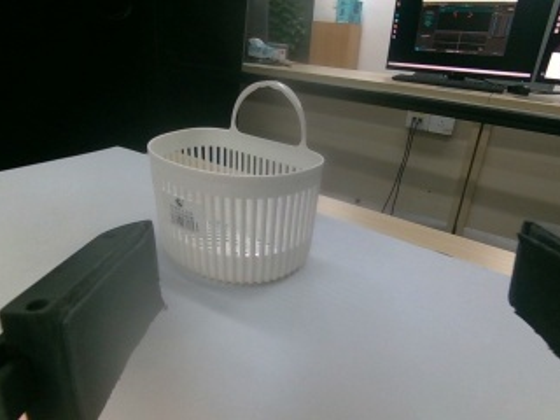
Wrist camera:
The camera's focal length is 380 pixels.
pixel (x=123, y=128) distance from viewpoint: 5 ft
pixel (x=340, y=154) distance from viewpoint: 5 ft
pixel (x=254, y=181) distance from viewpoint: 1 ft
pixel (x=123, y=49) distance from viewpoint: 5 ft
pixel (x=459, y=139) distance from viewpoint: 4 ft
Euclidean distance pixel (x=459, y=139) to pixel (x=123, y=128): 4 ft
